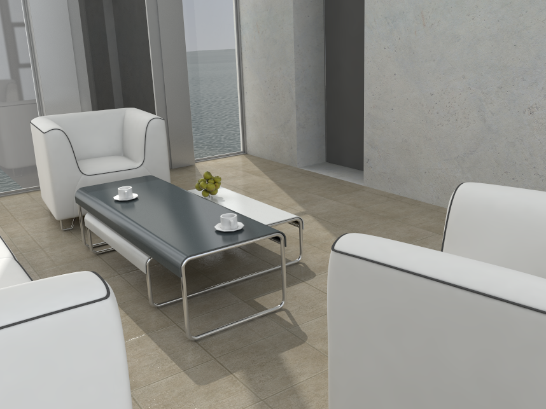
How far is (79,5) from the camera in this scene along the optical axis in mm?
4724

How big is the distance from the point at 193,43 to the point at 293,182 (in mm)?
1787

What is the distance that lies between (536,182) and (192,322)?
87.6 inches

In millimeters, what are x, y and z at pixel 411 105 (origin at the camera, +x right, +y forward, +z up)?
(1002, 4068, 715)

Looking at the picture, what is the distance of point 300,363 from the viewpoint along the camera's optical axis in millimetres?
2206

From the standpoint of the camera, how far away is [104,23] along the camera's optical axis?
487 centimetres

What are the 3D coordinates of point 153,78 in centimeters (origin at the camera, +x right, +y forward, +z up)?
(-112, 524, 117)

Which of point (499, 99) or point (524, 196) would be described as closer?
point (524, 196)

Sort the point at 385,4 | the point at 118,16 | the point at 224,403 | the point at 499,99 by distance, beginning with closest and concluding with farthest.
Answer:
the point at 224,403, the point at 499,99, the point at 385,4, the point at 118,16

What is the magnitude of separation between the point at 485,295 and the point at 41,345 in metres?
0.96

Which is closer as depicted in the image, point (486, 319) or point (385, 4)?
point (486, 319)

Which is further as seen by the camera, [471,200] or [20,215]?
[20,215]

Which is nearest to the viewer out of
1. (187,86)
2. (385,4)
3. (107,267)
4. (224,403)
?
(224,403)

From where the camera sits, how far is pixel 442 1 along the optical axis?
3.67m

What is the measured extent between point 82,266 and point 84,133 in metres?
1.37

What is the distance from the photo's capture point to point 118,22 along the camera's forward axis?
16.2ft

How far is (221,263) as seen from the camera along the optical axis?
3.20m

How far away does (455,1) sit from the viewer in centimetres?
359

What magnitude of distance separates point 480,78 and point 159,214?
2191 mm

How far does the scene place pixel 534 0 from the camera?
3.18 meters

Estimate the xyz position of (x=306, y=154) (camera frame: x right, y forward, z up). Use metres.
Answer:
(0.32, 5.40, 0.48)

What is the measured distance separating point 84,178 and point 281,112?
220 centimetres

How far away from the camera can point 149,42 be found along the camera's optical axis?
16.9 ft
